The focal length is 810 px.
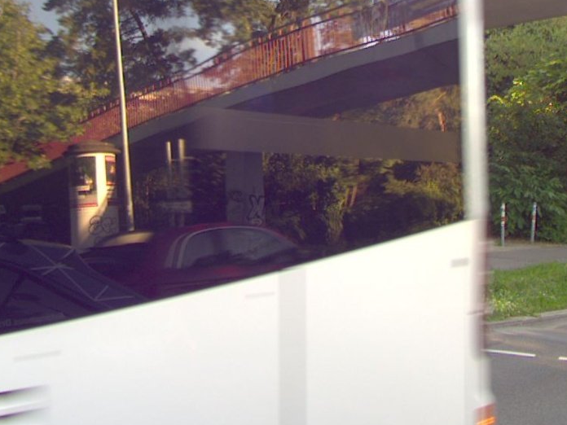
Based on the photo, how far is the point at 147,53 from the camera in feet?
6.13

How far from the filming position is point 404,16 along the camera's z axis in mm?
19218

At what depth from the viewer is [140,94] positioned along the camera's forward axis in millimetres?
1923

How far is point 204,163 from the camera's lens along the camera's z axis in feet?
6.40

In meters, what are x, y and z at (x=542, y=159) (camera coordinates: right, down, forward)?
(6.54, -1.34, 21.24)

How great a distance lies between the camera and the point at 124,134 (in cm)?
189

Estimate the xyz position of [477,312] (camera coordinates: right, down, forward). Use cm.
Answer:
(216, 107, 941)

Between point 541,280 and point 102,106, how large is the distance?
1166 cm

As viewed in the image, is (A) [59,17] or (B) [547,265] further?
(B) [547,265]

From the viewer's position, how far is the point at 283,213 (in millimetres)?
2152

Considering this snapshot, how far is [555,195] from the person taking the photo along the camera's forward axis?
66.0 feet

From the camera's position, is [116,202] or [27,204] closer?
[27,204]

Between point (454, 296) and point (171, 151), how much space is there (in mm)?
8501

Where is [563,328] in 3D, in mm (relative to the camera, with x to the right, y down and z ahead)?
(2978, 1188, 9032)

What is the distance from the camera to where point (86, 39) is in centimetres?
172

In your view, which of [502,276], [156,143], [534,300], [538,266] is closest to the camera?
[156,143]

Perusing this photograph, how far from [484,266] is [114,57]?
12.9m

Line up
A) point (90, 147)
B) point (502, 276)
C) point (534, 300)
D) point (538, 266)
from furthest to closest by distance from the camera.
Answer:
point (538, 266) > point (502, 276) > point (534, 300) > point (90, 147)

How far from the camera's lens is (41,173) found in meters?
1.67

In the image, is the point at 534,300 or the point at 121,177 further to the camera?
the point at 534,300

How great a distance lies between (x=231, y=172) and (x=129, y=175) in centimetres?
32

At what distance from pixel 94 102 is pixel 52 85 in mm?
284

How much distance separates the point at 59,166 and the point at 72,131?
11 cm
